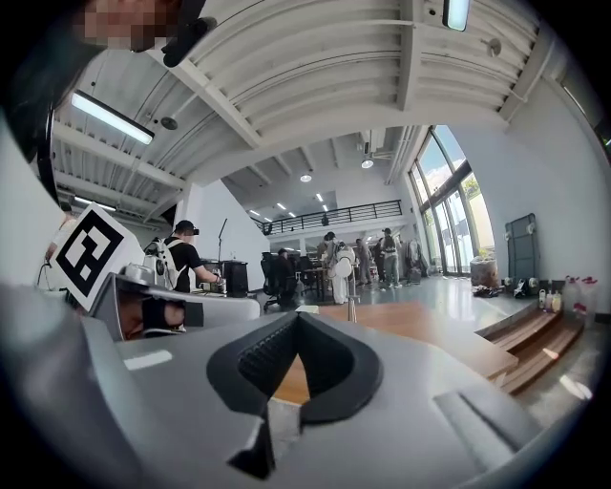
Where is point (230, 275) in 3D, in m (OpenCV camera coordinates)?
(-1.705, 0.804, 3.215)

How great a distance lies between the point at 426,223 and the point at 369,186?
3251 millimetres

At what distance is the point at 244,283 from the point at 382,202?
22.584ft

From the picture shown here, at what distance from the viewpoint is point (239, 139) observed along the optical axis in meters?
1.731

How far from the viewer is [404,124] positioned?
125.6 cm

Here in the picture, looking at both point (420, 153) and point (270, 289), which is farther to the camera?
point (420, 153)

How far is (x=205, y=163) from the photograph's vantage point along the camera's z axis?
2069mm

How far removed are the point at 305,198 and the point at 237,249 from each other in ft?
15.781

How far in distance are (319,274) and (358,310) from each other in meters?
2.605

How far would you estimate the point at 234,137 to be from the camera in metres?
1.669

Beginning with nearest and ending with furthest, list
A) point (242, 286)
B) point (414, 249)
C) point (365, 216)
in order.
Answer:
point (242, 286) < point (414, 249) < point (365, 216)

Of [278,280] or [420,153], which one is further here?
[420,153]

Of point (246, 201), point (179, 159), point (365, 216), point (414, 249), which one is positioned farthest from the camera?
point (246, 201)

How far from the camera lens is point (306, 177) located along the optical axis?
6.588 metres

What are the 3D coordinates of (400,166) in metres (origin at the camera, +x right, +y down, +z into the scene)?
(4.316, -3.297, 5.162)

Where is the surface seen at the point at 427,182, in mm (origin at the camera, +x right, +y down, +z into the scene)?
(4626, -2182, 4105)

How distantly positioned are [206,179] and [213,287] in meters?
1.865

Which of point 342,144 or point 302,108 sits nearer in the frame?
point 302,108

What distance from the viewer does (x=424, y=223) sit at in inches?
191.48

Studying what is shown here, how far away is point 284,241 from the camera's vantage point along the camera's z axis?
7.360 metres

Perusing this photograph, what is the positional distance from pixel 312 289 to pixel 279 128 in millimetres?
4057

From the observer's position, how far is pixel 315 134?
5.016 ft

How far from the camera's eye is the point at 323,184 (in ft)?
24.152
